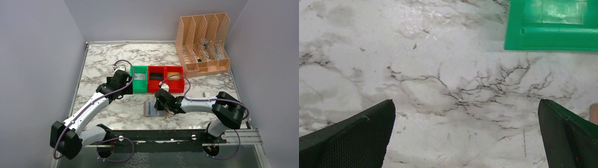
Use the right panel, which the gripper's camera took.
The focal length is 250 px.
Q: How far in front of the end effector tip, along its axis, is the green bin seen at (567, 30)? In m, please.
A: 0.082 meters
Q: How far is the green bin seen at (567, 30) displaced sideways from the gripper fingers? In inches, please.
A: Right: 3.3 inches
